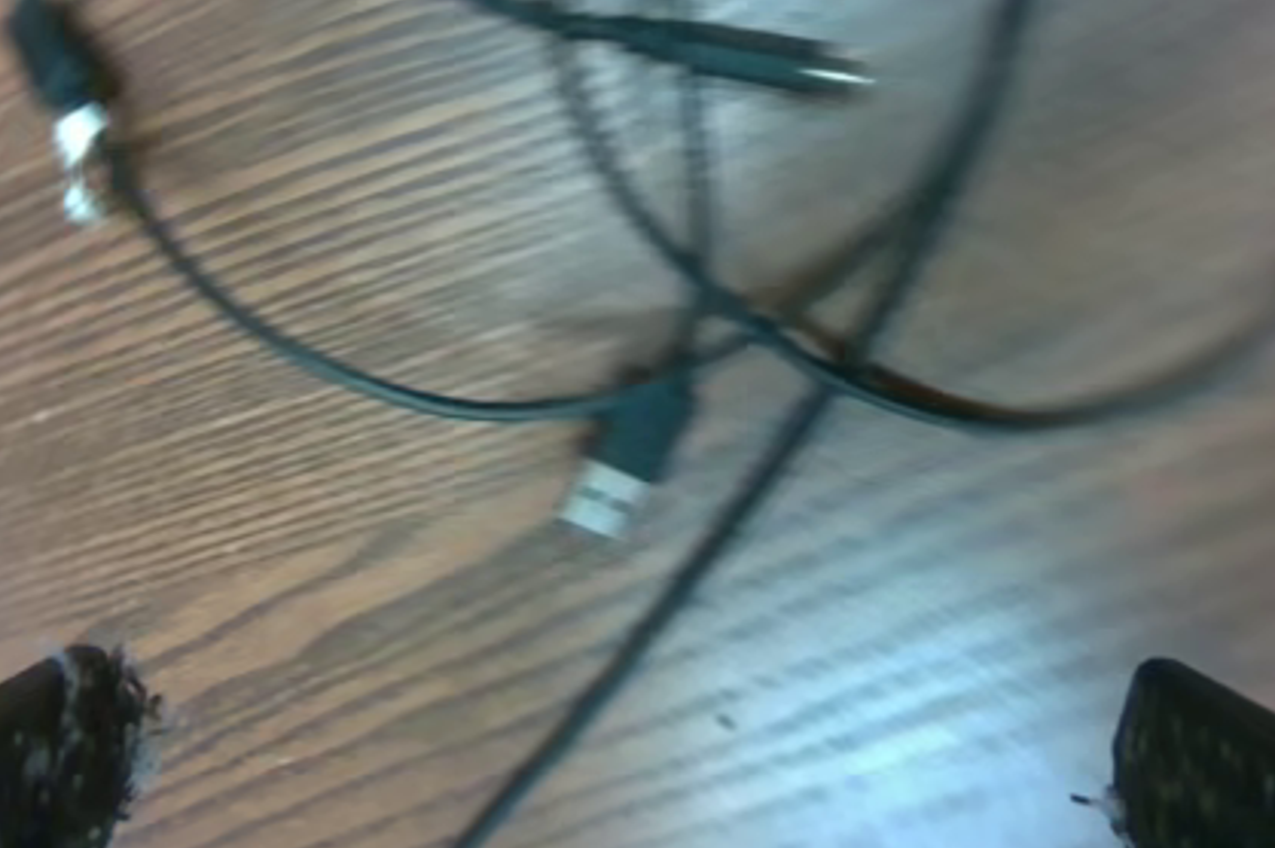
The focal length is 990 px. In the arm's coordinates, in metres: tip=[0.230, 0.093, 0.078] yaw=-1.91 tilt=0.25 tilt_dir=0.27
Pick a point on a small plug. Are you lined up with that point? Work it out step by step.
Small plug: pixel (626, 465)
Where the gripper would land: (716, 421)
Error right in the picture ≈ -0.015 m
Error up in the picture ≈ -0.005 m
Picture right, in the arm's axes = (cos(yaw), sin(yaw)) = (cos(-1.91), sin(-1.91)) = (-0.333, -0.943)
Picture up, in the arm's axes = (-sin(yaw), cos(yaw)) = (0.943, -0.333)
Move = error right · picture right + error up · picture up = -0.015 · (-0.333, -0.943) + (-0.005) · (0.943, -0.333) = (0.000, 0.016) m
Goal = tip + move = (0.230, 0.093) + (0.000, 0.016) = (0.230, 0.109) m
Distance to move = √(0.000² + 0.016²) = 0.016 m
Lined up (within 0.02 m)? 0.016 < 0.02, so yes
